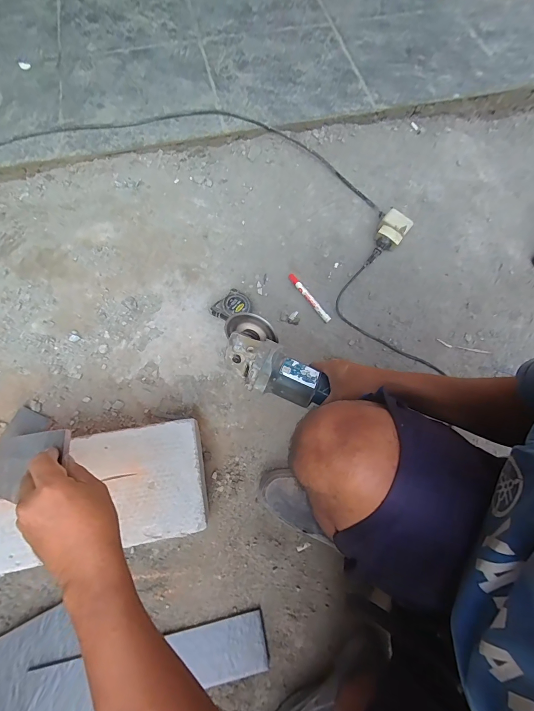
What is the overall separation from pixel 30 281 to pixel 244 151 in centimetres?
62.0

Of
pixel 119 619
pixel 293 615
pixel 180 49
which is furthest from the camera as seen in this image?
pixel 180 49

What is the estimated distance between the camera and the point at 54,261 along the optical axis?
0.76 meters

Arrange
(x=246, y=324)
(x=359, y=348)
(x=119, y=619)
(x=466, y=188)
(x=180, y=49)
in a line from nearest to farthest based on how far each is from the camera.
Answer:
(x=119, y=619), (x=246, y=324), (x=359, y=348), (x=466, y=188), (x=180, y=49)

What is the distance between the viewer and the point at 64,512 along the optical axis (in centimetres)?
29.1

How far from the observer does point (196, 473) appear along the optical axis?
2.017 ft

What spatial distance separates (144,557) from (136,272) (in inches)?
23.82

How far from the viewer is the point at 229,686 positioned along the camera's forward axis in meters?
0.58

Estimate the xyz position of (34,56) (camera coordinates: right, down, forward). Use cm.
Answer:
(-70.1, -90.0, 100.3)

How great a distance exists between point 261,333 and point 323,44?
3.509 ft

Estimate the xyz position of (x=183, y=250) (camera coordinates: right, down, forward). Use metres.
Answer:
(-0.200, -0.253, 0.800)

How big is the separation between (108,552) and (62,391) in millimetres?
516

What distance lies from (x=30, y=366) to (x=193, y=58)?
101.6cm

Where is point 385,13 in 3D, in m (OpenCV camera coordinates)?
(0.394, -1.139, 1.108)

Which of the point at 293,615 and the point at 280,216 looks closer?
the point at 293,615

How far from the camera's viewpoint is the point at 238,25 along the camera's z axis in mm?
1091

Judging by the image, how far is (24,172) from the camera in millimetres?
838

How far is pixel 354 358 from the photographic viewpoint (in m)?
0.78

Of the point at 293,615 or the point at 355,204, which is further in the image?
the point at 355,204

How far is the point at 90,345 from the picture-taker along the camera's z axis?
0.73 m

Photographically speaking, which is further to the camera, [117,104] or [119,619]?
[117,104]

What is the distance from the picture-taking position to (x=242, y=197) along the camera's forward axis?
0.86 meters

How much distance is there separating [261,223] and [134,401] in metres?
0.52
